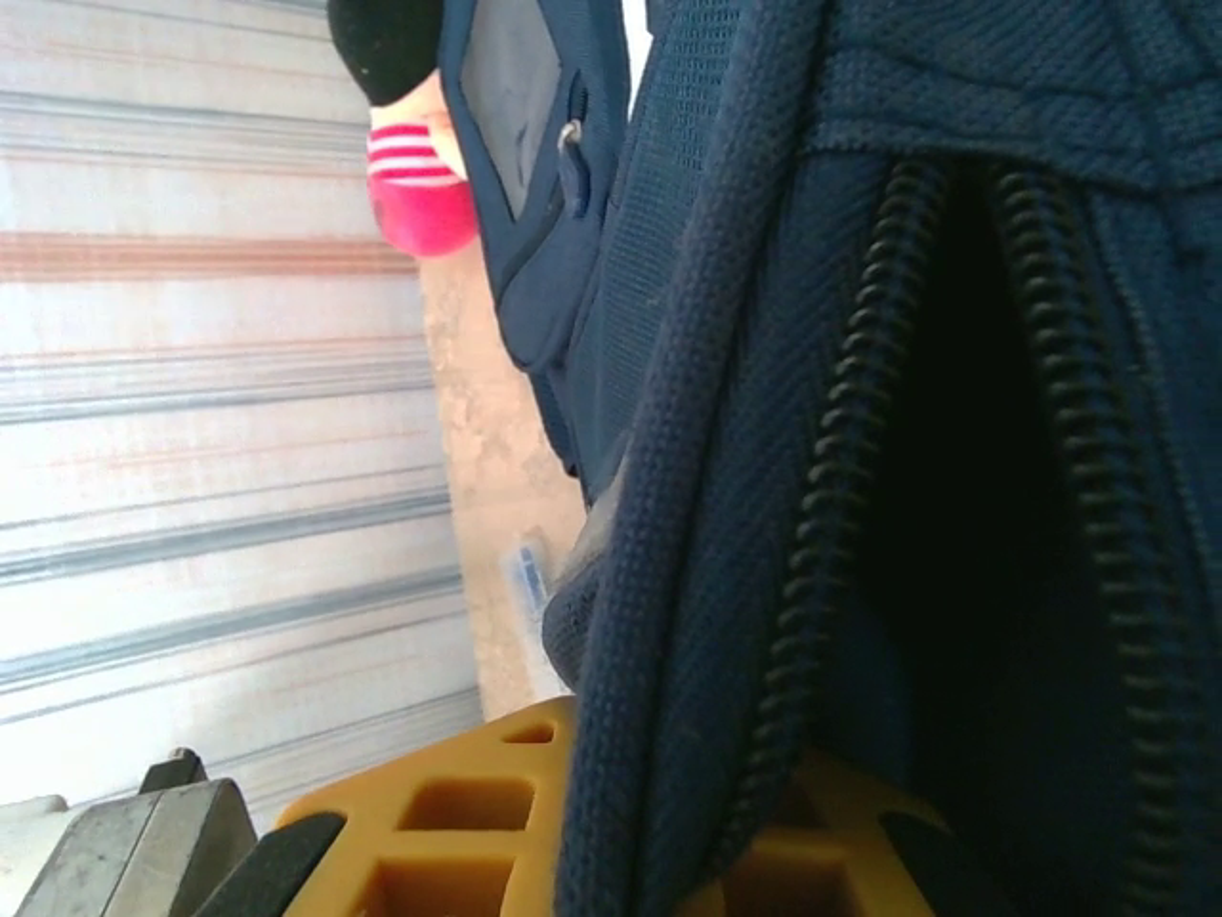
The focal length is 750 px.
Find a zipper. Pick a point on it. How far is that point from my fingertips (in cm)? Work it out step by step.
Where the fingertips would meet: pixel (612, 725), depth ≈ 9.4 cm
Zipper: pixel (863, 381), depth ≈ 5.4 cm
Ahead = object depth − fingertip depth = 5.4 − 9.4 = -4.0 cm
Right of the fingertips ≈ 1.8 cm
Down from the fingertips ≈ -3.9 cm
Total distance = √(ahead² + right² + down²) = √((-4.0)² + 1.8² + (-3.9)²) = 5.9 cm
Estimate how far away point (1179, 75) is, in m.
0.061
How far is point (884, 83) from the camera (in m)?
0.056
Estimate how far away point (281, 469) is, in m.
0.629
